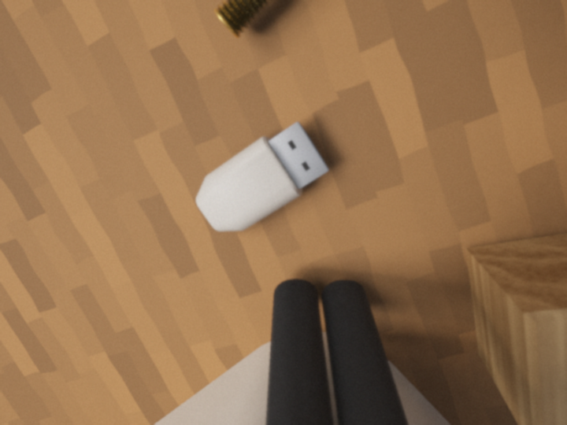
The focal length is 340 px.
what depth is the plug @ [260, 179] at
[centimetres] Answer in JSON. Answer: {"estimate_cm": 8.5}
Straight-line distance, point [75, 120] to the plug @ [260, 179]? [centimetres] Answer in JSON. Answer: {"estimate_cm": 5.9}
I'm checking: point [75, 120] further than 20 cm from the camera? Answer in JSON. Answer: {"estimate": false}
I'd like the distance from the camera to point [193, 160]. [centimetres] Answer in JSON. Answer: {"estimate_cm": 9.6}
